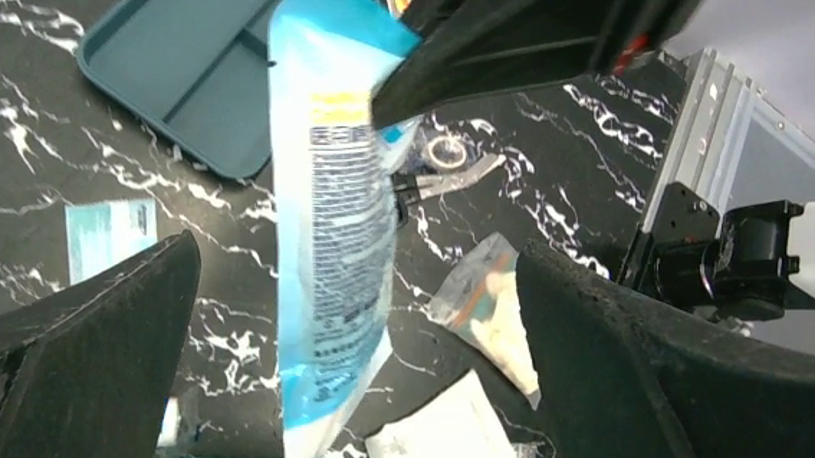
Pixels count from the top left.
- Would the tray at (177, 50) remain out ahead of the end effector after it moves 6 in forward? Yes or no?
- yes
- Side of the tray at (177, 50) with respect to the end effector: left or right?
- Confirmed: left.
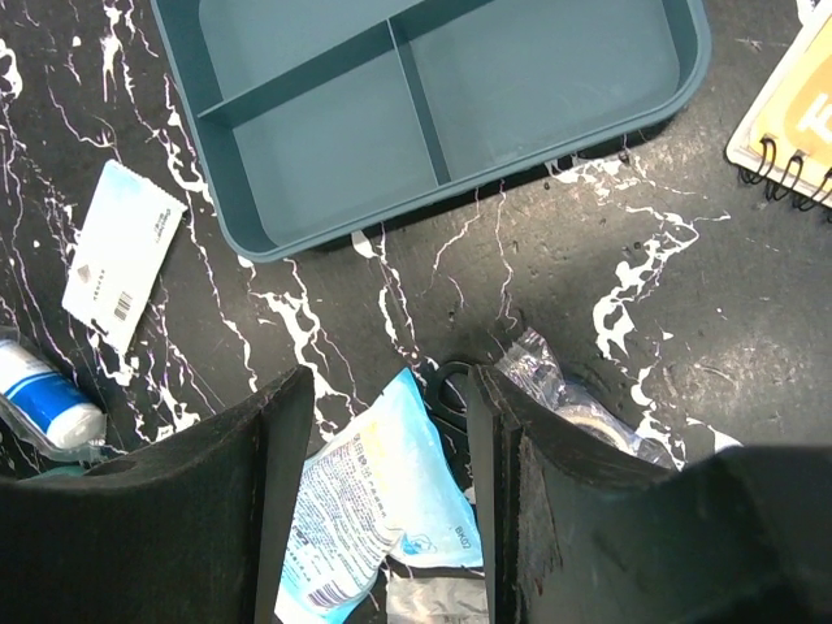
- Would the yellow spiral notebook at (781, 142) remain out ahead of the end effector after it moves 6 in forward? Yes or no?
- no
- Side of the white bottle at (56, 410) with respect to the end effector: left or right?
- Confirmed: left.
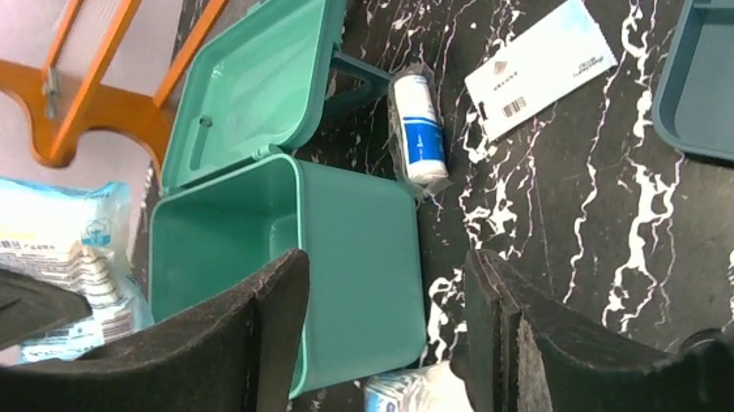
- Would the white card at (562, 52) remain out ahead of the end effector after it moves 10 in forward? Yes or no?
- no
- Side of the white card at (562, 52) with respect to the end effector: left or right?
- Confirmed: right.
